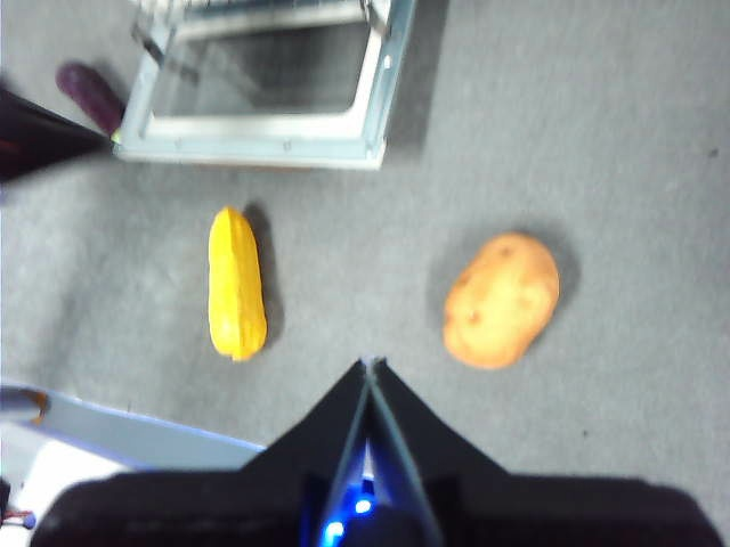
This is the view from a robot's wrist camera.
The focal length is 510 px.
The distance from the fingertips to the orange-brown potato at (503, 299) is 20.3 cm.
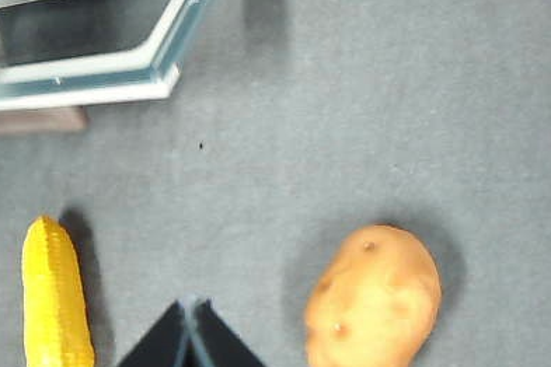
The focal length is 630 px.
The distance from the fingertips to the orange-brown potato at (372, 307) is 21.6 cm.
